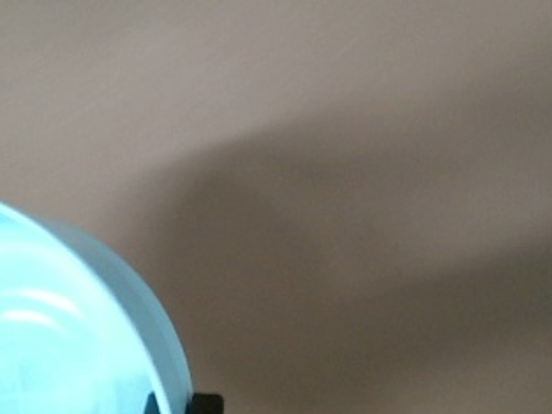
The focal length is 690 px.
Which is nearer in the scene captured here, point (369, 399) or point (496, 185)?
point (496, 185)

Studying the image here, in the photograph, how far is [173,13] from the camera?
25.9cm

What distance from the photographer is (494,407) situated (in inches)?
10.55

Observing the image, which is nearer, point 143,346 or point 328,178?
point 143,346

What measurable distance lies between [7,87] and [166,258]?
0.317ft

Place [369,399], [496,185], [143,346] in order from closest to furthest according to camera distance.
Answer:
1. [143,346]
2. [496,185]
3. [369,399]

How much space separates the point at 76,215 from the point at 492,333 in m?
0.17

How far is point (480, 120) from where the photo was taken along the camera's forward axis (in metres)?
0.25

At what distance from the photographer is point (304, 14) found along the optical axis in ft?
0.82

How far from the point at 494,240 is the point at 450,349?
46 mm

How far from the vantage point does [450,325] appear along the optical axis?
265mm

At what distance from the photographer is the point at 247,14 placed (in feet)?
0.83

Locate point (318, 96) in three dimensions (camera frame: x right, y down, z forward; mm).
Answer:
(16, -42, 256)

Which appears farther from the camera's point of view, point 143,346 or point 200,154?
point 200,154

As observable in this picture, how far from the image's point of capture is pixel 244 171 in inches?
10.47

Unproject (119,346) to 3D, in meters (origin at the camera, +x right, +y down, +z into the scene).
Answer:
(-0.041, 0.037, 0.179)

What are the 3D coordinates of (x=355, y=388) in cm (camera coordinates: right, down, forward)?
(3.1, 7.2, 27.5)

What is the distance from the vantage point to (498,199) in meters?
0.25

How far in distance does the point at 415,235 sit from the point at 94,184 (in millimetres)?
129

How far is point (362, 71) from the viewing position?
252mm

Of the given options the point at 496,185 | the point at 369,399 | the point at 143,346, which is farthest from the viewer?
the point at 369,399

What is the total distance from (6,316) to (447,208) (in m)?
0.16

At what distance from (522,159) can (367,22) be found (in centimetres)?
7.5
